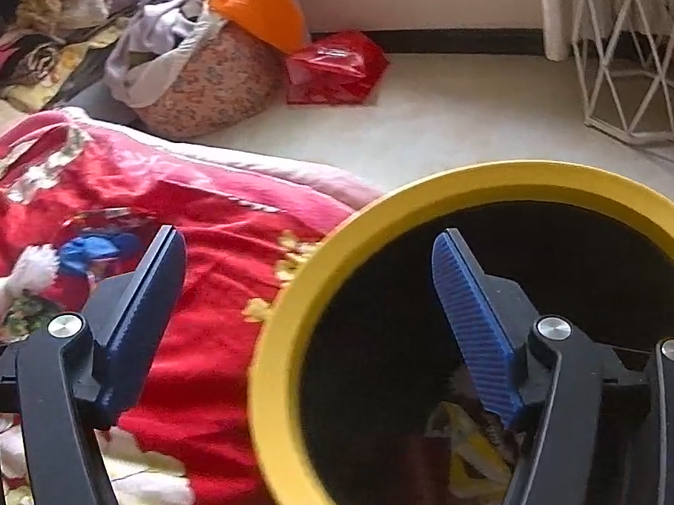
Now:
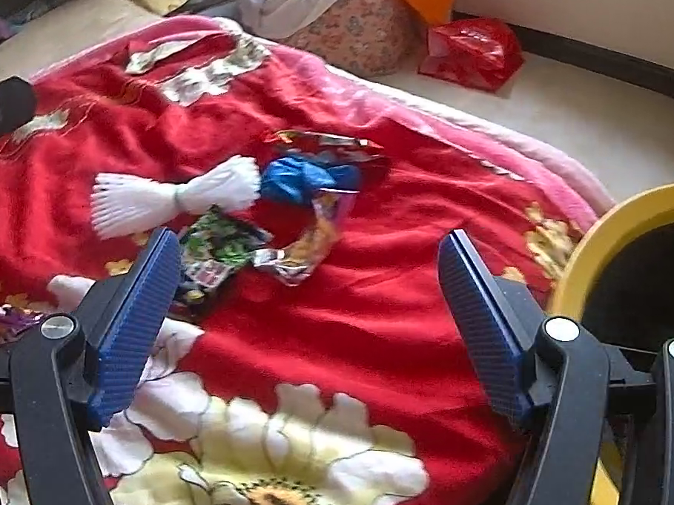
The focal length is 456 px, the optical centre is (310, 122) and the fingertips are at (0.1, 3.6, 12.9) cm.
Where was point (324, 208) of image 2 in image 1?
[96, 276]
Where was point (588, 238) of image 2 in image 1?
[309, 259]
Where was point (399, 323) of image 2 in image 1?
[158, 364]
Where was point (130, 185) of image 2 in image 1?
out of view
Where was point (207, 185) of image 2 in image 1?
[17, 275]
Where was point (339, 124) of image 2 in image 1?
[122, 197]
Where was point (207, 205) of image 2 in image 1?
[20, 291]
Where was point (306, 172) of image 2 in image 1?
[87, 247]
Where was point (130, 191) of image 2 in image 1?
out of view
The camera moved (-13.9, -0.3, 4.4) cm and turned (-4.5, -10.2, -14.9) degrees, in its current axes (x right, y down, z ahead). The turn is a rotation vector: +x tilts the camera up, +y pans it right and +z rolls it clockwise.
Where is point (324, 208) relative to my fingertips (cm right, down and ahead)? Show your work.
In image 1: (96, 276)
Lens distortion: too large to triangulate
Estimated depth: about 30.0 cm
Right of the camera = (x - centre x) * depth / focal length = (324 - 310) * 30.0 / 456 = 0.9 cm
Down from the camera = (y - centre y) * depth / focal length = (208 - 122) * 30.0 / 456 = 5.7 cm
Offset = (right, down, depth) - fingertips = (0.9, 5.7, 30.0) - (0.1, 3.6, 12.9) = (0.8, 2.1, 17.1) cm
Is that point where the fingertips would close? no
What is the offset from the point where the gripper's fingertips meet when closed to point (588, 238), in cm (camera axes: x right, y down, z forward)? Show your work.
In image 1: (309, 259)
Lens distortion: too large to triangulate
Estimated depth: about 22.9 cm
Right of the camera: about 16.6 cm
Down from the camera: about 6.9 cm
Offset = (right, down, depth) - fingertips = (16.6, 6.9, 22.9) - (0.1, 3.6, 12.9) = (16.5, 3.3, 10.0) cm
Is that point where the fingertips would close? no
